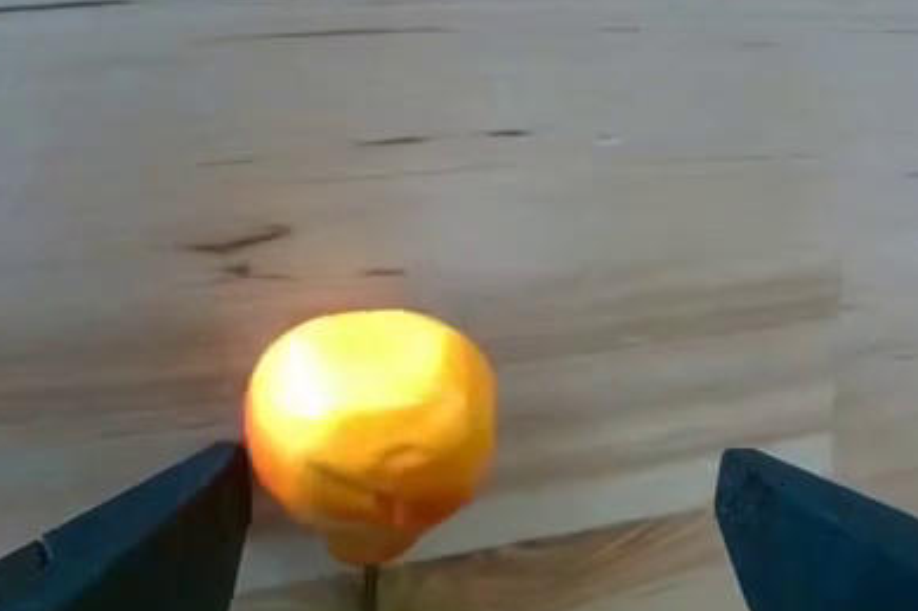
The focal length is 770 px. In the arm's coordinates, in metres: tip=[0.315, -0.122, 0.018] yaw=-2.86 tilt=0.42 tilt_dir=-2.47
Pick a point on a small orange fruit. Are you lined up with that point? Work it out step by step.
Small orange fruit: at (366, 439)
Going straight down, the gripper lands at: (456, 467)
Error right in the picture ≈ -0.022 m
Error up in the picture ≈ 0.014 m
Picture right, in the arm's axes = (cos(yaw), sin(yaw)) = (cos(-2.86), sin(-2.86)) = (-0.961, -0.278)
Picture up, in the arm's axes = (-sin(yaw), cos(yaw)) = (0.278, -0.961)
Move = error right × picture right + error up × picture up = -0.022 × (-0.961, -0.278) + 0.014 × (0.278, -0.961) = (0.025, -0.007) m
New position = tip + move = (0.315, -0.122) + (0.025, -0.007) = (0.340, -0.129) m
Length of the move = √(0.025² + (-0.007)²) = 0.026 m
Lined up (within 0.02 m)? 0.026 ≥ 0.02, so no
